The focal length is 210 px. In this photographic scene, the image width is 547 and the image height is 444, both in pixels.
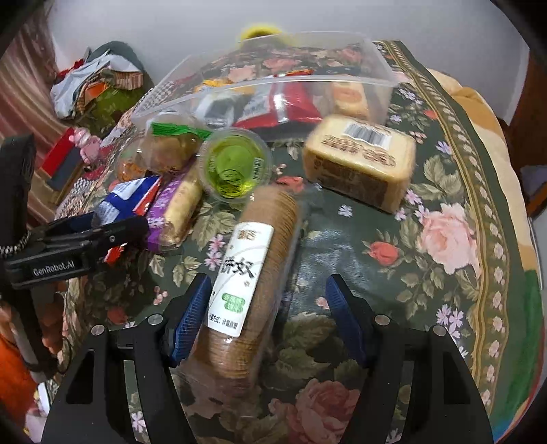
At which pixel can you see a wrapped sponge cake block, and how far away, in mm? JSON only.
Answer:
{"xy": [359, 161], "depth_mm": 115}

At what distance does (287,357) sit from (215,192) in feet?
0.388

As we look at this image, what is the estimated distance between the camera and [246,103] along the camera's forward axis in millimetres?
151

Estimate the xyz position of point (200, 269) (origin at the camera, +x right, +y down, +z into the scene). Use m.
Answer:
(-0.046, 0.030, 0.141)

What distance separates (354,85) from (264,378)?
0.641 feet

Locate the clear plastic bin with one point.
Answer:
(379, 61)

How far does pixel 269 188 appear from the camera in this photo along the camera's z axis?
0.126 meters

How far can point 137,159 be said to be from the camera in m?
0.161

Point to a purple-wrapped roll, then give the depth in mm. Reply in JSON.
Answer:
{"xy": [178, 205], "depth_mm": 153}

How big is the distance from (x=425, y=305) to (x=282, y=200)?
110mm

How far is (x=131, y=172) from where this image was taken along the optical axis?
0.213 m

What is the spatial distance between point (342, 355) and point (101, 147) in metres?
1.104

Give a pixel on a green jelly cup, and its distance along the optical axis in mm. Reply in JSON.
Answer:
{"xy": [236, 167], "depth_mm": 149}

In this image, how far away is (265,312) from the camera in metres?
0.096

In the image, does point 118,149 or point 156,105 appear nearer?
point 156,105

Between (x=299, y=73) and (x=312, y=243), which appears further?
(x=299, y=73)

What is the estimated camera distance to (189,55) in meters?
0.223

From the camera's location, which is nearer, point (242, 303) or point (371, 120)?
point (242, 303)

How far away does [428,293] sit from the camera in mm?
96

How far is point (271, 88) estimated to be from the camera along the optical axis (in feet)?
0.438

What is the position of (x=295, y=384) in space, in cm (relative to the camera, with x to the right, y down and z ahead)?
(1.6, 8.7, 9.2)
